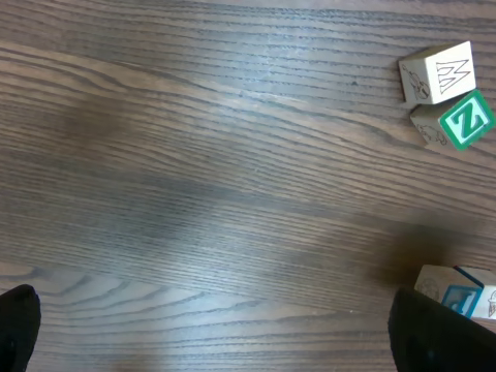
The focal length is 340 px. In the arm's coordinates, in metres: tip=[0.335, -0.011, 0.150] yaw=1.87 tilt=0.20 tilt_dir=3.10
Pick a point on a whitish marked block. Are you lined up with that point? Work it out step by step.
Whitish marked block: at (437, 71)
Going straight down, the gripper lands at: (194, 175)
Offset right in the picture ~ 0.150 m
Offset up in the picture ~ 0.074 m
Picture right, in the arm's axes = (cos(yaw), sin(yaw)) = (cos(1.87), sin(1.87)) = (-0.295, 0.956)
Picture up, in the arm's axes = (-sin(yaw), cos(yaw)) = (-0.956, -0.295)
Move = offset right * picture right + offset up * picture up = 0.150 * (-0.295, 0.956) + 0.074 * (-0.956, -0.295) = (-0.115, 0.122) m
Goal = tip + move = (0.335, -0.011) + (-0.115, 0.122) = (0.220, 0.111) m
Length of the move = sqrt((-0.115)**2 + 0.122**2) = 0.168 m
Lined up (within 0.02 m)? 0.168 >= 0.02, so no
